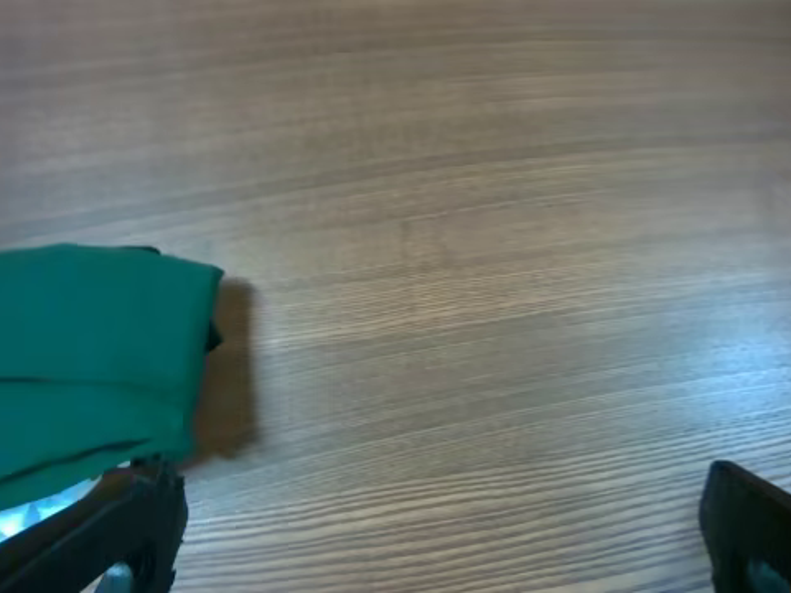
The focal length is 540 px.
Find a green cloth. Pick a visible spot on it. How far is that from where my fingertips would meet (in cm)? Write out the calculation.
Where the fingertips would meet: pixel (442, 487), depth ≈ 9.5 cm
Green cloth: pixel (63, 326), depth ≈ 33.6 cm
Ahead = object depth - fingertip depth = 33.6 - 9.5 = 24.1 cm
Right of the fingertips ≈ -24.3 cm
Down from the fingertips ≈ -1.5 cm
Total distance = √(ahead² + right² + down²) = √(24.1² + (-24.3)² + (-1.5)²) = 34.3 cm
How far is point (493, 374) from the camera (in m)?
0.45
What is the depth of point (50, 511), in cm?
33.6
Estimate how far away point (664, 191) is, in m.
0.53
